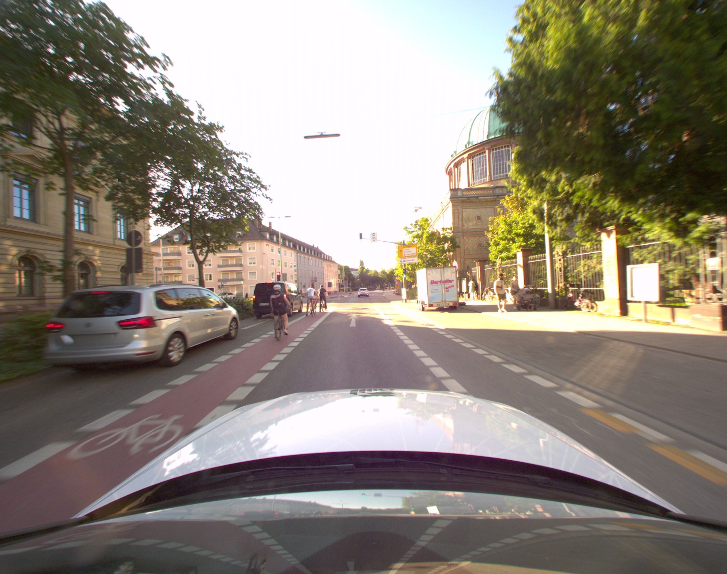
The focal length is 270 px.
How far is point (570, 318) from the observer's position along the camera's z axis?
1014cm

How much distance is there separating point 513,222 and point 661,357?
17.3 metres

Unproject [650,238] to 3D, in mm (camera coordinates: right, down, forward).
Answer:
(9130, -1495, 8829)

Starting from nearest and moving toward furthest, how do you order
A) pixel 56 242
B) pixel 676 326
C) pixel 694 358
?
pixel 694 358 < pixel 676 326 < pixel 56 242

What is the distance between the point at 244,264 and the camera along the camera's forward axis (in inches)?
2029

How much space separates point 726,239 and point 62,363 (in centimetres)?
1559

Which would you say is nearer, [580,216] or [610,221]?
[610,221]

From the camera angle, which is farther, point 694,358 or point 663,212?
point 663,212

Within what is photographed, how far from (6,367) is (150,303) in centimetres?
273

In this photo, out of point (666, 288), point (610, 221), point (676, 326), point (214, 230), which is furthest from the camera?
point (214, 230)

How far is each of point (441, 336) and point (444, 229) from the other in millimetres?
19902

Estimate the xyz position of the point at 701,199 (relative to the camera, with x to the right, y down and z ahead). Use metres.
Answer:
(9.14, -2.33, 7.48)

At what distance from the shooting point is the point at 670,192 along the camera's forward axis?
761 centimetres

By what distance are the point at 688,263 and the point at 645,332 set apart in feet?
10.5

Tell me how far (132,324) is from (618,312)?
1406cm

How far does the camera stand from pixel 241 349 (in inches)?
276

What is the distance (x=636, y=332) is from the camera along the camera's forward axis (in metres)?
7.28

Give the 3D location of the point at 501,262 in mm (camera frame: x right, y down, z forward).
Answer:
(8925, -1543, 18259)

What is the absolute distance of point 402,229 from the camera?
2810 centimetres

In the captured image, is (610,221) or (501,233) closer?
(610,221)

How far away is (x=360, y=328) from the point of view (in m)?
10.7

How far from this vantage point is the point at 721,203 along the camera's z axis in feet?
24.6

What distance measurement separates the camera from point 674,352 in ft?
18.2
